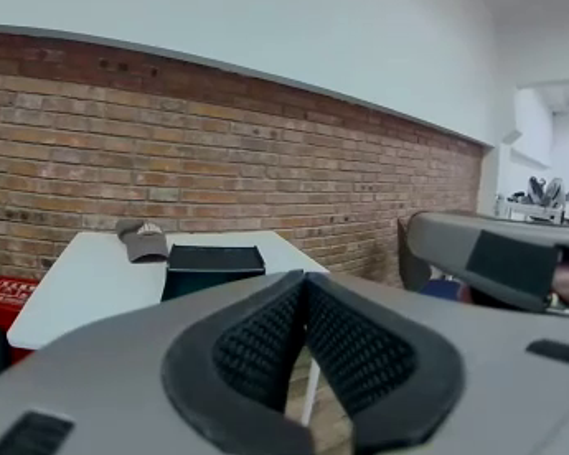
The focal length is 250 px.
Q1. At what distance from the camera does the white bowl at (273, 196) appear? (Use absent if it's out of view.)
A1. absent

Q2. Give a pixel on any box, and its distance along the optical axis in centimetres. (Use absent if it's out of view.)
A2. (211, 261), 66.9 centimeters

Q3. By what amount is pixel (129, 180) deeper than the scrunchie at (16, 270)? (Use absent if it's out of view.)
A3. absent

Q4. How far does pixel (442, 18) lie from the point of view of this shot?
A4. 123.2 centimeters

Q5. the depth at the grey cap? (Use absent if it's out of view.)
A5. 74.9 centimeters

